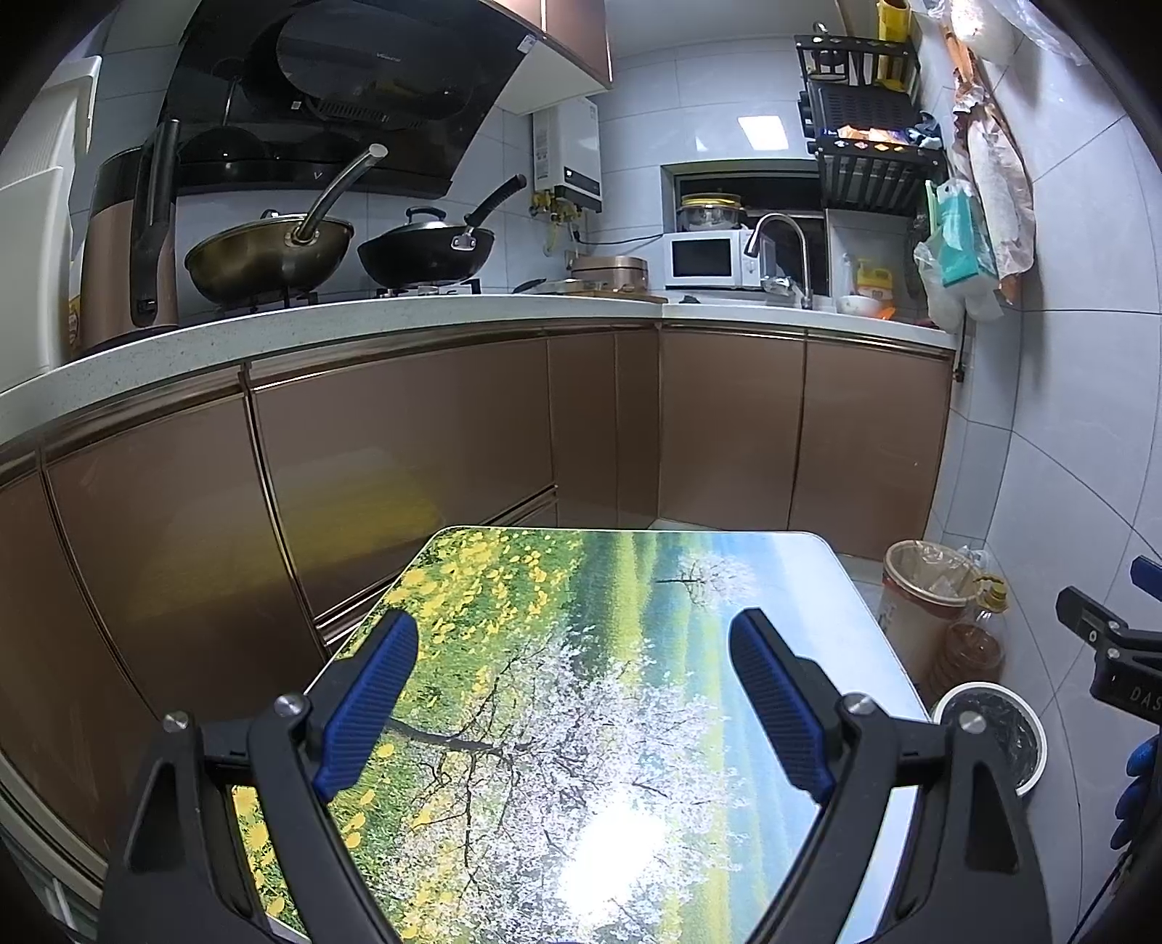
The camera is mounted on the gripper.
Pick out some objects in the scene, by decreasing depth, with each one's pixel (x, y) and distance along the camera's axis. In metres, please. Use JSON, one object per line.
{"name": "white microwave", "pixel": [708, 259], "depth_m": 1.588}
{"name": "white water heater", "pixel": [567, 161], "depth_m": 1.387}
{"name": "beige trash bin", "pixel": [927, 586], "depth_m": 0.812}
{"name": "black wok", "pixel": [428, 250], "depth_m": 0.782}
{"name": "black wok", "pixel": [271, 257], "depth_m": 0.491}

